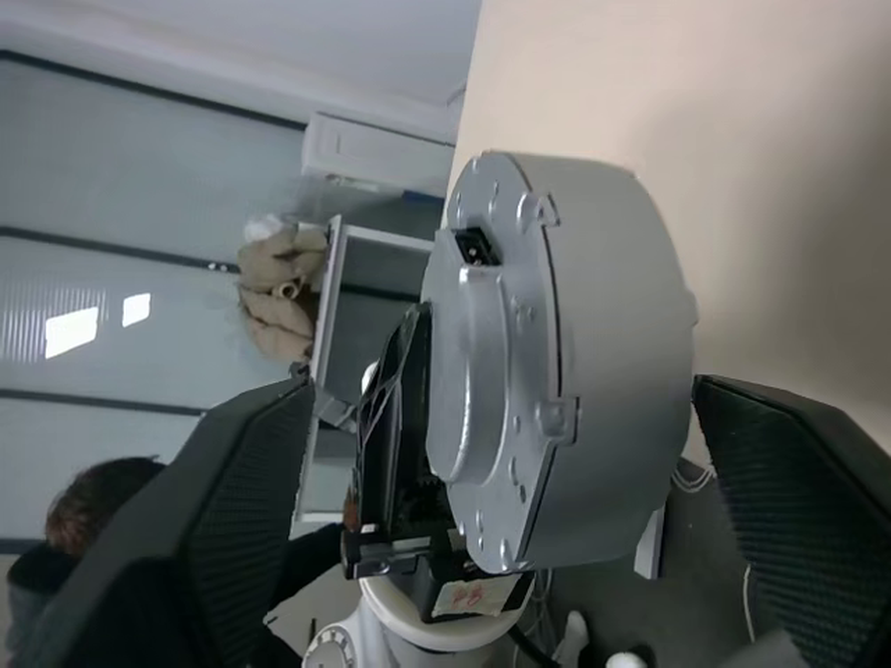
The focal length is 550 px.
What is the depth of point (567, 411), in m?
0.080
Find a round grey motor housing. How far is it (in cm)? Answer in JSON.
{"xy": [561, 358], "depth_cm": 7.9}
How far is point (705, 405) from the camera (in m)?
0.087
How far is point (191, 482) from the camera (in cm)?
6.3
